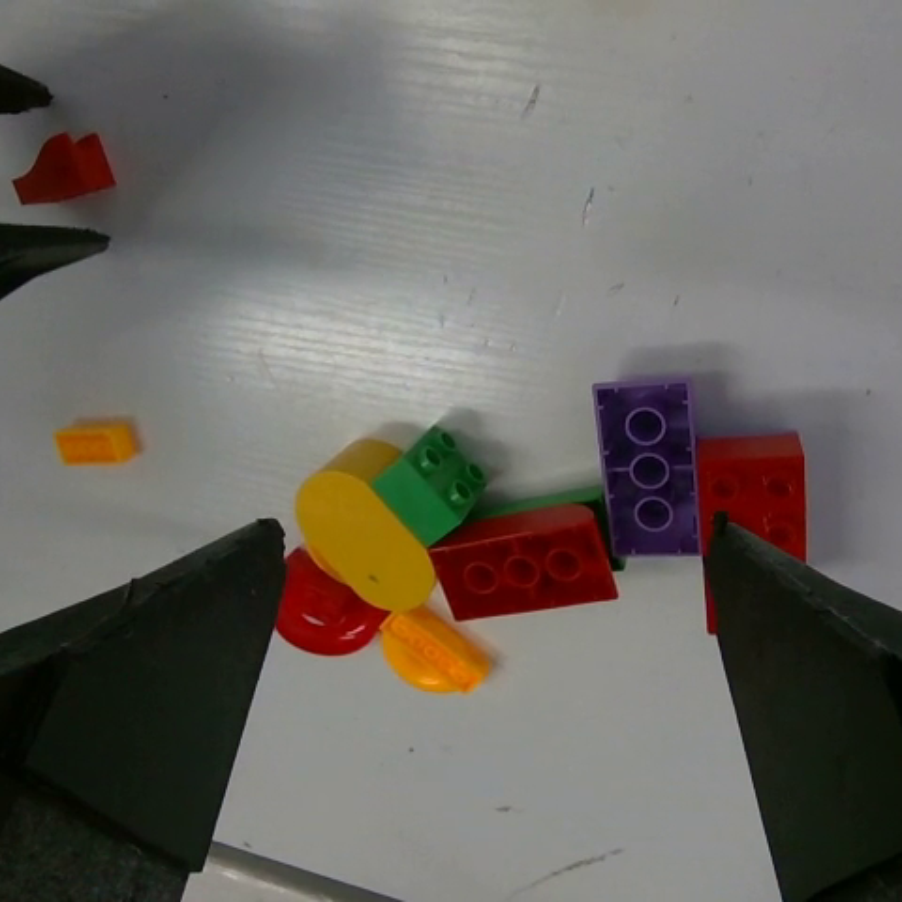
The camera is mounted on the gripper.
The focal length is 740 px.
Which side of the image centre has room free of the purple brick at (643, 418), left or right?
left
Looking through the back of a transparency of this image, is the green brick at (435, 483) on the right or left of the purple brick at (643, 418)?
right
